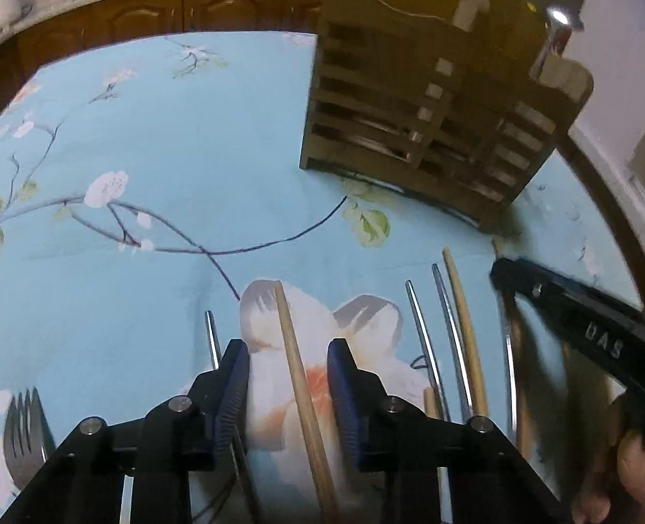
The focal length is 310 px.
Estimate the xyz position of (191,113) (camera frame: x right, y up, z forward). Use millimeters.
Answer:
(-98, 116, 202)

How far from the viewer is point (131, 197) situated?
0.150 m

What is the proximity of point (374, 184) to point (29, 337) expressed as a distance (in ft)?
0.724

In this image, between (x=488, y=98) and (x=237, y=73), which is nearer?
(x=488, y=98)

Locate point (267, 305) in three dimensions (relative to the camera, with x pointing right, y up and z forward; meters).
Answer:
(-0.025, -0.020, 0.136)

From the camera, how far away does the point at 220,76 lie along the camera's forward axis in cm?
24.3

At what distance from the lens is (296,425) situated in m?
0.111

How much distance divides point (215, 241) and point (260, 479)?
0.371 ft

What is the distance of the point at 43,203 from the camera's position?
134mm

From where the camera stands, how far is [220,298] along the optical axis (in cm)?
13.2

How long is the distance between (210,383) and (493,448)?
0.088 meters

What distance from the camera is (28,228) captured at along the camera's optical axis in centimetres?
12.3

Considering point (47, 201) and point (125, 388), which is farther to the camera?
point (47, 201)

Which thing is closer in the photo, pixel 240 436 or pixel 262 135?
pixel 240 436

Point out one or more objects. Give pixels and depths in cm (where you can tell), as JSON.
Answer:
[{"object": "slatted wooden utensil holder", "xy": [429, 108], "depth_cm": 14.0}, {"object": "blue floral tablecloth", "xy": [151, 153], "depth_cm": 17.2}, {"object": "metal fork", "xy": [25, 433]}, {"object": "wooden chopstick", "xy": [305, 421], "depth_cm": 11.2}]

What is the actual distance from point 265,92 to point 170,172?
124 mm

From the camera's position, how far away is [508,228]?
0.678 ft

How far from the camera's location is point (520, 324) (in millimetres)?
162
